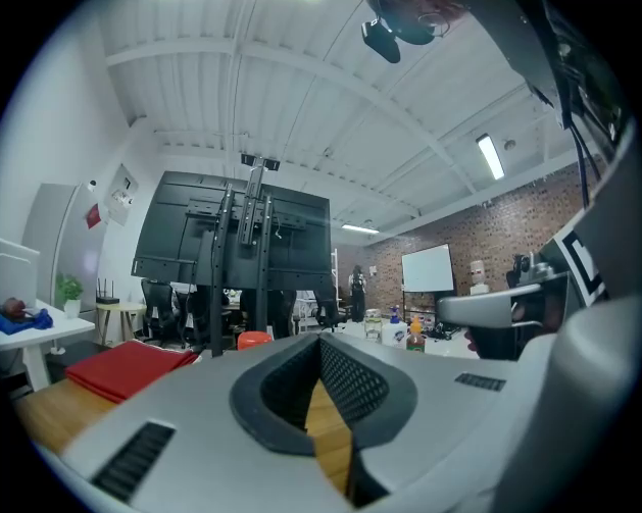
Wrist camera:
1. how far away is pixel (205, 280) from pixel (350, 134)
I need it in metres. Tell me briefly.
About 2.39 meters.
2. the depth at pixel (347, 184), in metres? Answer in a sentence.
I'd say 2.84 meters.
3. how far away is pixel (368, 175) from pixel (355, 186)
I need it in metres. Answer in a sentence.
I get 0.34 meters.
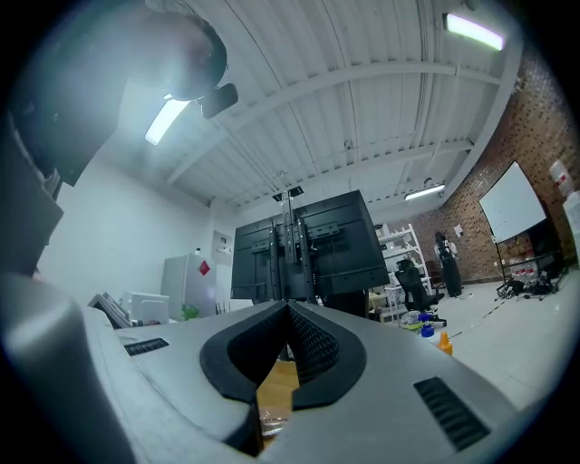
4. how far away is pixel (170, 246) from pixel (258, 200)
I need it in metres. Tell me briefly.
About 1.95 meters.
5. the depth at pixel (211, 311), in metres? Answer in a sentence.
I'd say 1.55 meters.
6. how far away is pixel (211, 311) from pixel (392, 149)
I need it in metres. Answer in a sentence.
I get 3.98 meters.
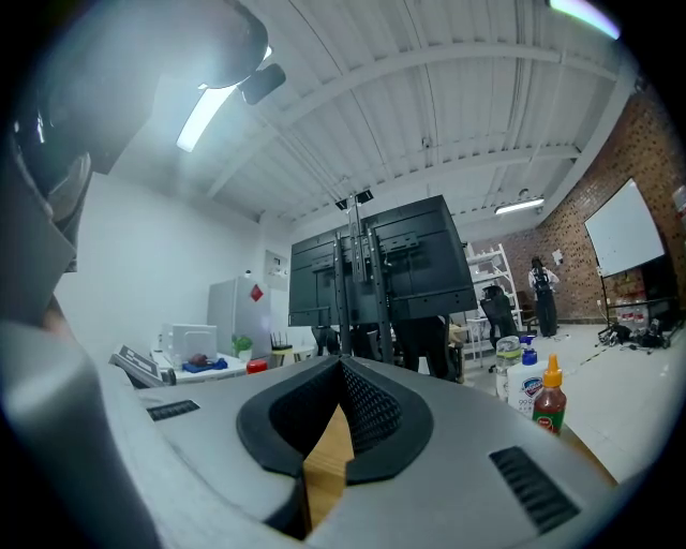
7. how far away is pixel (473, 225) from pixel (446, 296)
I need it in metres. Tell me briefly.
About 3.92 meters.
8. the depth at pixel (352, 248), in metres? Answer in a sentence.
I'd say 0.97 meters.
9. how far away is pixel (352, 248) from pixel (259, 300)
I need it in metres. Answer in a sentence.
I get 1.39 meters.
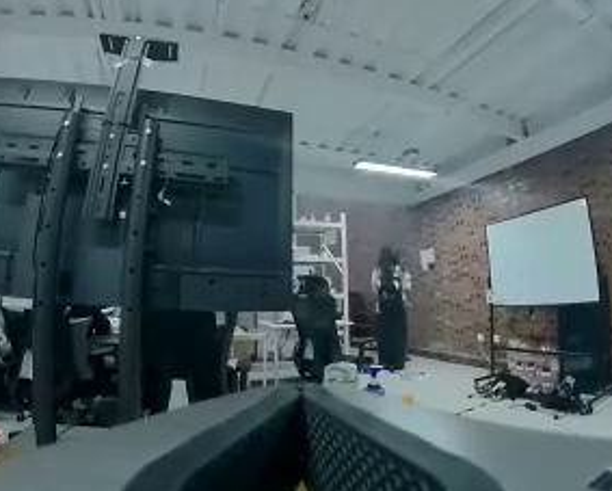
10. how far away is pixel (390, 286) from pixel (565, 163)
I need it in metres. Tell me briefly.
About 2.69 meters.
11. the depth at pixel (571, 146), in metres? Answer in a sentence.
I'd say 3.04 meters.
12. how far away is pixel (303, 314) from pixel (541, 325)
I need it in metres. Answer in a sentence.
I get 2.53 meters.
